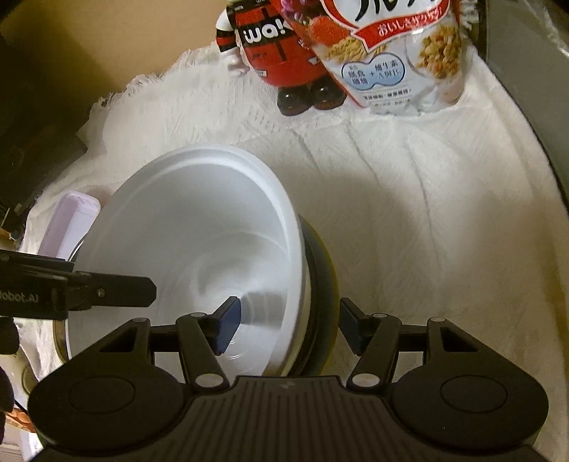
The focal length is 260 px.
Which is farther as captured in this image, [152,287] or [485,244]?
[485,244]

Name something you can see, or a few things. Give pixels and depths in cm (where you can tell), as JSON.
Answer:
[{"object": "dark plate", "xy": [322, 284]}, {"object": "lilac box", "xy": [68, 224], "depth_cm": 36.7}, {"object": "white bowl", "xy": [198, 241], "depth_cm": 15.1}, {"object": "cereal bag", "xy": [394, 53], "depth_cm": 17.8}]

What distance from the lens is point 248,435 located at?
3.9 cm

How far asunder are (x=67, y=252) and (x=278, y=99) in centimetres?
43.8

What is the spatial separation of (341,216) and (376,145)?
0.085 meters

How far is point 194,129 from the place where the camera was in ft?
1.159

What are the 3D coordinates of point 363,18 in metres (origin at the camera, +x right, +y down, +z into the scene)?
(0.064, -0.187, 0.160)

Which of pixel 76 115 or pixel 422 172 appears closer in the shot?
pixel 422 172

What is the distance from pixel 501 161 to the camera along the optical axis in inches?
6.77

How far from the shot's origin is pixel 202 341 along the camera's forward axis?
0.241 ft

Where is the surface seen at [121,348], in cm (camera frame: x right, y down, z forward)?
(-5.2, 3.4, 6.6)

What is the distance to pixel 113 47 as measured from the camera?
29.9cm

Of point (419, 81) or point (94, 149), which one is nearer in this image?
point (419, 81)

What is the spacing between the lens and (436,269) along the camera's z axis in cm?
16.7

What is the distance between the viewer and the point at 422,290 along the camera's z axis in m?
0.165

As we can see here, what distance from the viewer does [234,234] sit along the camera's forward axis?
0.144 meters

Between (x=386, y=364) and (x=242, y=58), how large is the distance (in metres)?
0.315

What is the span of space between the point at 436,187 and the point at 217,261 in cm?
17.7
